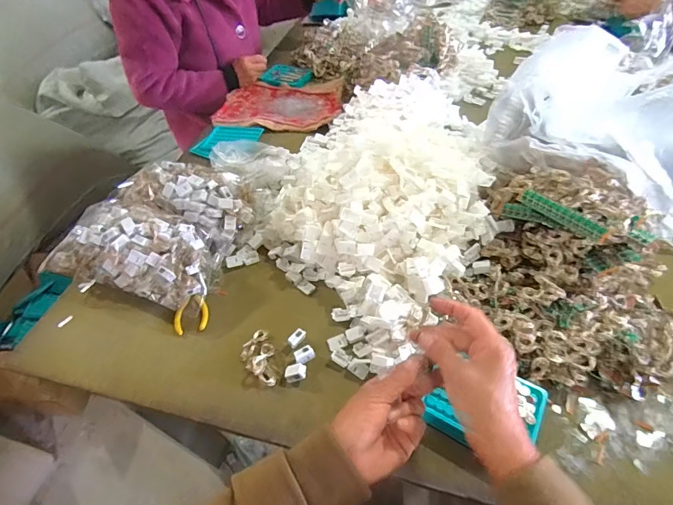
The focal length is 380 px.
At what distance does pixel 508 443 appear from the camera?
11.89 inches

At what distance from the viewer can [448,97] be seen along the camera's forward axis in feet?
3.081

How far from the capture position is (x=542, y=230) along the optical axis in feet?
1.808

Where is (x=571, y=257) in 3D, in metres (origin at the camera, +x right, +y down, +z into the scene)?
(0.321, 0.006, 0.519)

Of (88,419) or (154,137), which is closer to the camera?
(88,419)

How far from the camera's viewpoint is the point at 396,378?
0.372 metres

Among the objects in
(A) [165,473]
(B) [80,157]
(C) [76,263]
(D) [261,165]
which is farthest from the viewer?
(B) [80,157]

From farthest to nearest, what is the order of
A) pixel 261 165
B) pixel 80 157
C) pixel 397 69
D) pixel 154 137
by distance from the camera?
pixel 154 137 > pixel 80 157 > pixel 397 69 > pixel 261 165

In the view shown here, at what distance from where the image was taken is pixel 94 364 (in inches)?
21.48

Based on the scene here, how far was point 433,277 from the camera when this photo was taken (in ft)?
1.760

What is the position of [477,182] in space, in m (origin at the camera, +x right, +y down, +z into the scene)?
(0.218, -0.108, 0.588)

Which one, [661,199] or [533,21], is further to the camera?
[533,21]

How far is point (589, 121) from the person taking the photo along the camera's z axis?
1.836 feet

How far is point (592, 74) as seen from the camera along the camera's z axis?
22.54 inches

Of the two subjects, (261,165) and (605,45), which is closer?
(605,45)

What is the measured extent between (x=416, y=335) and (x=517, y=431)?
4.59 inches

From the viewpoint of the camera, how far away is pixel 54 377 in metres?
0.524

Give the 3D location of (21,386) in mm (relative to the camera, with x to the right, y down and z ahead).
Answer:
(-858, 364, 1036)

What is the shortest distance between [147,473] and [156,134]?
139.5cm

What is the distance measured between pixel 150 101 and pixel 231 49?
0.265m

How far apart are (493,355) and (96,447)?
1.272m

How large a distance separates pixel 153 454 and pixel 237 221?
2.823 feet

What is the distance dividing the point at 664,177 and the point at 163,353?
2.473 ft
